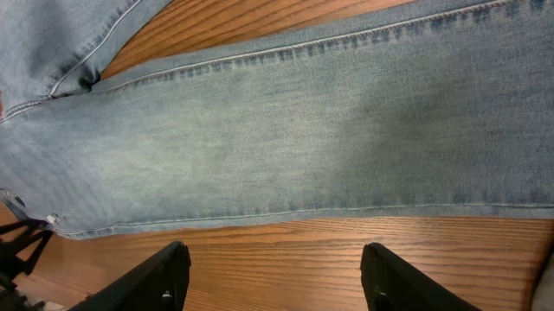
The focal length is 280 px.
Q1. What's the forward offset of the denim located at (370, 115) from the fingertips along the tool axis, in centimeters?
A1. The gripper's remaining advance to be level with the denim located at (370, 115) is 15.7 cm.

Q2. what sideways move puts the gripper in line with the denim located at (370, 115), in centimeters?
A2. The side offset from the fingertips to the denim located at (370, 115) works out to 7.9 cm to the right.

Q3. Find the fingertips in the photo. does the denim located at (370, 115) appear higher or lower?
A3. In the photo, the denim located at (370, 115) appears higher than the fingertips.

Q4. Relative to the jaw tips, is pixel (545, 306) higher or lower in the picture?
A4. Pixel (545, 306) is lower in the picture.

